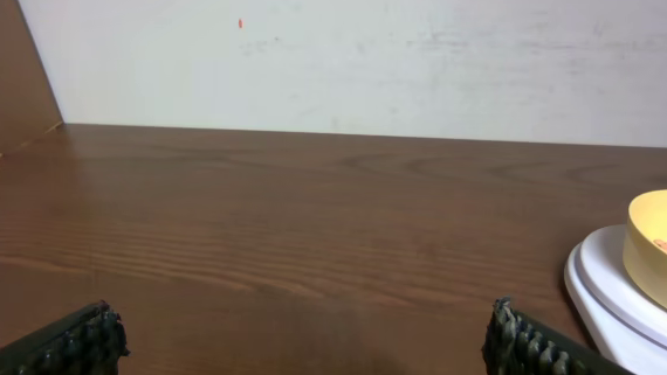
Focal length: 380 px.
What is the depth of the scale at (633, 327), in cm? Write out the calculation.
Actual span ≈ 5.0 cm
Edge pixels: (592, 338), (653, 302)
Apparent span = sqrt((653 - 592)^2 + (338 - 302)^2) = 71 px
Depth = focal length * actual span / apparent span = 380 * 5.0 / 71 = 26.8 cm
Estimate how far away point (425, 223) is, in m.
0.408
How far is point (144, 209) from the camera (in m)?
0.442
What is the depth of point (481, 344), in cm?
27.9
